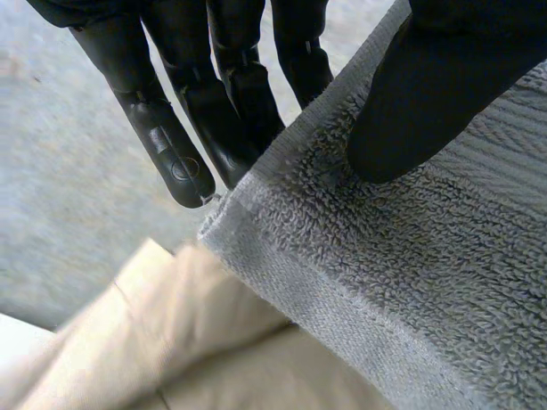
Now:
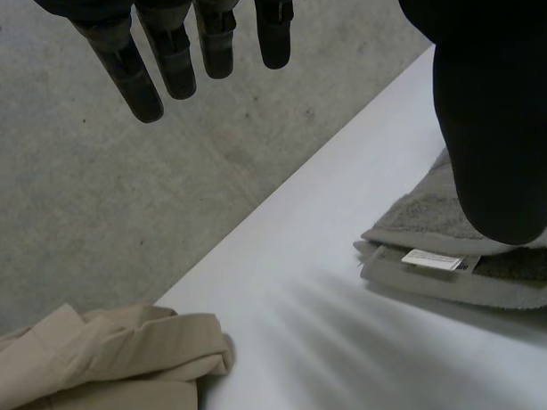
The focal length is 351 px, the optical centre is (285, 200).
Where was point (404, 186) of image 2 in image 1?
out of view
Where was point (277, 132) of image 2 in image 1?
out of view
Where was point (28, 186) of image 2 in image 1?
[92, 130]
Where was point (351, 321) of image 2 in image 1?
out of view
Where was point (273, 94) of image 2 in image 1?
out of view
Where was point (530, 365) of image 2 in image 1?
out of view
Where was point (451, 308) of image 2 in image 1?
out of view
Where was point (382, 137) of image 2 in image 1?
out of view
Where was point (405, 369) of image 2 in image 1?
out of view
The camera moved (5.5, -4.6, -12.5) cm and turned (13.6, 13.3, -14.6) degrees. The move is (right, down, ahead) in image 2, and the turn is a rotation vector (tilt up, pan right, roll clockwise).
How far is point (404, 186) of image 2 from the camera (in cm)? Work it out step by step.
Match in image 1: out of view, so can't triangulate
Depth by eye ≈ 39.8 cm
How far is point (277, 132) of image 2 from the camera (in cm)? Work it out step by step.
Match in image 1: out of view, so can't triangulate
Depth by eye ≈ 72.5 cm
